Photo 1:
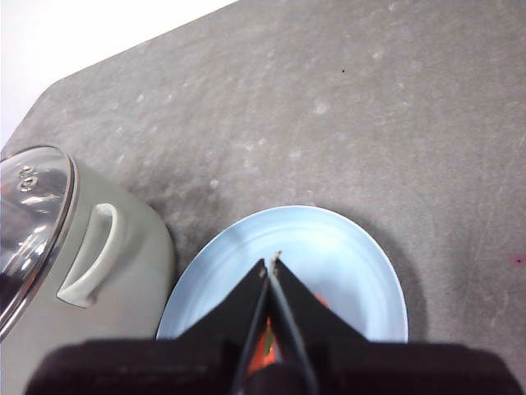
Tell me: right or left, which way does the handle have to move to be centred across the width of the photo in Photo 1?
right
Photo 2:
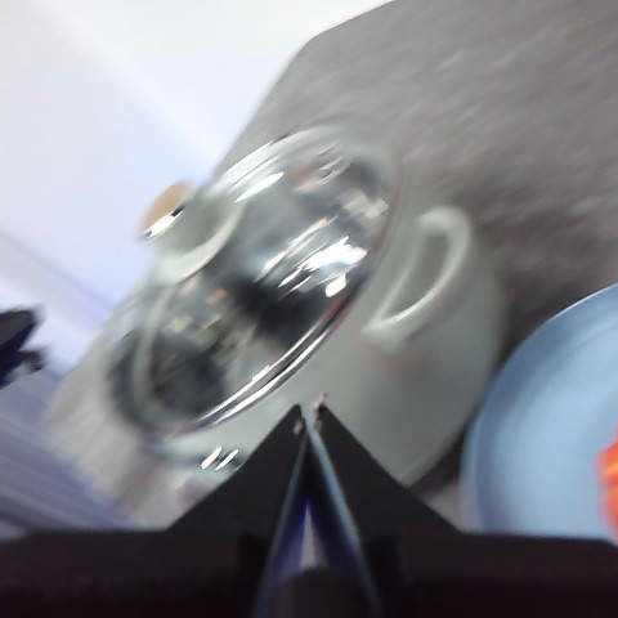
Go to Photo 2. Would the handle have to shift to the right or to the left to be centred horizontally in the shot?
left
